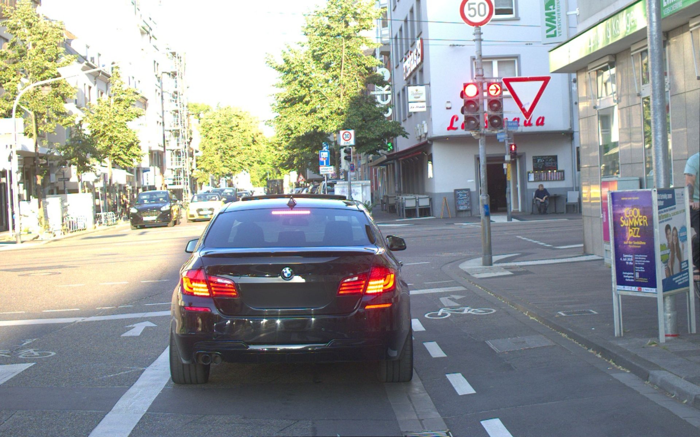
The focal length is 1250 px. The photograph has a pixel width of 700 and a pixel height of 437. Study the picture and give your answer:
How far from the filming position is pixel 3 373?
10.7m

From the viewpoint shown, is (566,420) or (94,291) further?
(94,291)

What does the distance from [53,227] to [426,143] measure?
1798 cm

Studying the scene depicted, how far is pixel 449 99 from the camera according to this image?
50.1 meters

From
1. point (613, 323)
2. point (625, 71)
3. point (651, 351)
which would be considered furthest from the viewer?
point (625, 71)

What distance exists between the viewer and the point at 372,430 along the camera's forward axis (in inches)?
323

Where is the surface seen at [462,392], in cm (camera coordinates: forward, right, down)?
(923, 85, 131)

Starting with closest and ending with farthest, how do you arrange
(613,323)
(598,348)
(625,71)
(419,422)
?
(419,422) → (598,348) → (613,323) → (625,71)

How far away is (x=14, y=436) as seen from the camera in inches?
315

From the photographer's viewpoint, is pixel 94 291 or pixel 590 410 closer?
pixel 590 410

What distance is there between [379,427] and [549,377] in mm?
1961

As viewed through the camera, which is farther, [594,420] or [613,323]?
[613,323]

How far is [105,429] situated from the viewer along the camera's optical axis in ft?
26.7

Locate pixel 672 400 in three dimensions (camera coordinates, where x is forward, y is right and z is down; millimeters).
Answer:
(8212, 2137, 1217)

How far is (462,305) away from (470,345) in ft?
11.6

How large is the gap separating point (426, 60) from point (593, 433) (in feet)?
159

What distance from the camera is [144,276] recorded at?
22029mm

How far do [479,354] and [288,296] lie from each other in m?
2.95

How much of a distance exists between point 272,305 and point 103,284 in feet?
39.9

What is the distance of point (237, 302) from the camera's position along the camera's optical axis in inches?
350

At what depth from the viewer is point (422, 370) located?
1064 centimetres

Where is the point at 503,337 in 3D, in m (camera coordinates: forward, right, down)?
(12.18, 1.52, 1.20)

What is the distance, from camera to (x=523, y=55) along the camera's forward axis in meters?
50.1
